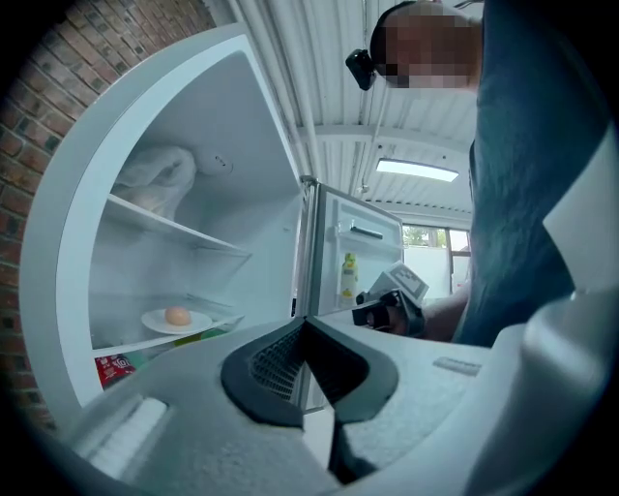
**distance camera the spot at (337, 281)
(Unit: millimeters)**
419

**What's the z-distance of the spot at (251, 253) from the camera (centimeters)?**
46.1

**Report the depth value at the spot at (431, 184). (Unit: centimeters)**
204.0

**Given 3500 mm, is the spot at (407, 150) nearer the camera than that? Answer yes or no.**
Yes.

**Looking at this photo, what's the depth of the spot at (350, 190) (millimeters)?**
2669

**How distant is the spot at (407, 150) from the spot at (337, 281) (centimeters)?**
220.6

